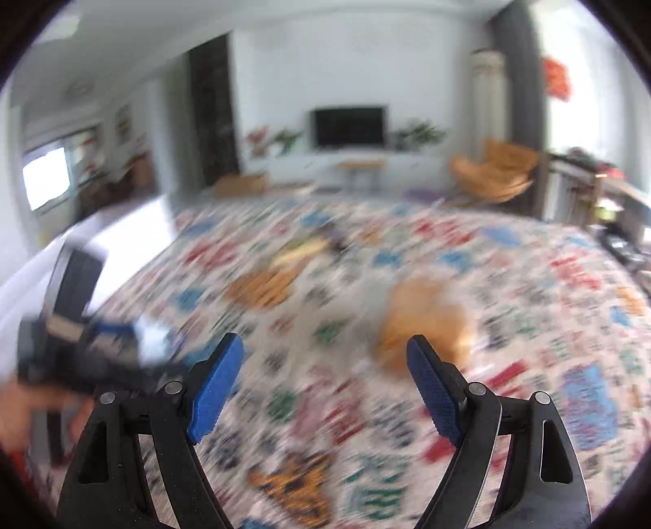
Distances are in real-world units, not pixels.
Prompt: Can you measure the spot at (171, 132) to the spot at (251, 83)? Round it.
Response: The estimated distance from the spot at (251, 83) to the spot at (171, 132) is 187 centimetres.

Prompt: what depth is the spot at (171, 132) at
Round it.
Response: From where the picture was taken, the spot at (171, 132) is about 330 centimetres away.

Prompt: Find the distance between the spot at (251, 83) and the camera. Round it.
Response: From the lens, the spot at (251, 83) is about 248 centimetres away.

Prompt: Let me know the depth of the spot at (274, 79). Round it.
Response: Relative to the camera, the spot at (274, 79) sits at a depth of 242 centimetres.

